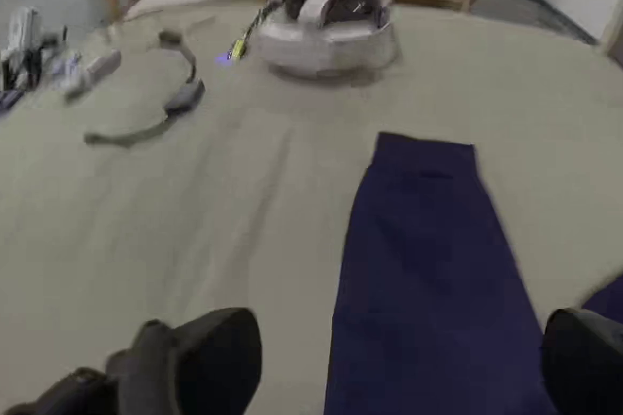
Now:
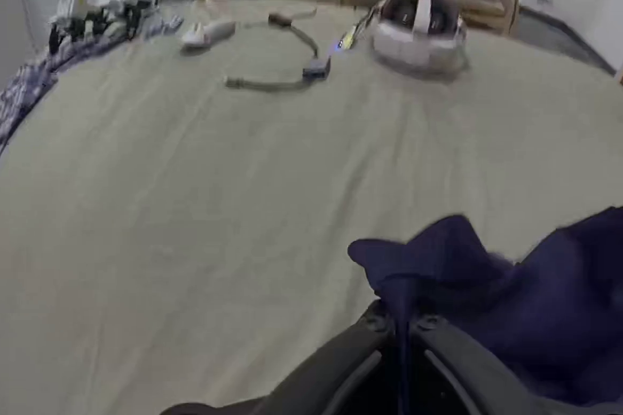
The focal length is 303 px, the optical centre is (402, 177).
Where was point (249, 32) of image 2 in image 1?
[138, 58]
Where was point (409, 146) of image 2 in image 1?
[280, 213]
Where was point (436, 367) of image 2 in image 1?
on the gripper
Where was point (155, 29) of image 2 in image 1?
[56, 71]
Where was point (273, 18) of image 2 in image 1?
[163, 37]
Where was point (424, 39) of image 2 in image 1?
[318, 34]
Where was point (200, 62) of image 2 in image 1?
[77, 110]
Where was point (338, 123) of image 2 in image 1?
[186, 187]
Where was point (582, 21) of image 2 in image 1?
out of view
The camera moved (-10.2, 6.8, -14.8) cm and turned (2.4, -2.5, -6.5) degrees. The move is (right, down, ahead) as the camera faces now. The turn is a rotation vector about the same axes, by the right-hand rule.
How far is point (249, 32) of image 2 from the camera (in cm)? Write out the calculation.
Match in image 1: (138, 58)
Lens distortion: too large to triangulate
Depth ≈ 54.1 cm
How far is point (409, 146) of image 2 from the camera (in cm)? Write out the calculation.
Match in image 1: (280, 213)
Lens distortion: too large to triangulate
Depth ≈ 38.4 cm
